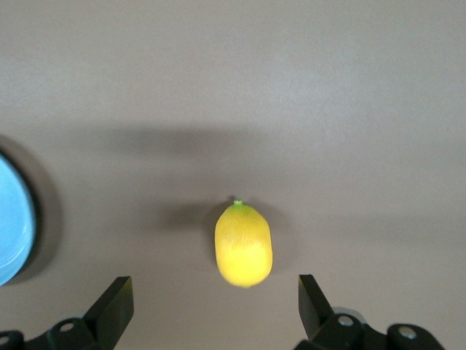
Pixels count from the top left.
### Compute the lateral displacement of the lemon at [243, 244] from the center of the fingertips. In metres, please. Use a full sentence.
Measured sideways from the fingers, the position of the lemon at [243, 244] is 0.020m right.

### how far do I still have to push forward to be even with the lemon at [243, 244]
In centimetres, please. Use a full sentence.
Projected onto the approach axis, the distance from the fingertips to the lemon at [243, 244] comes to 9.8cm.

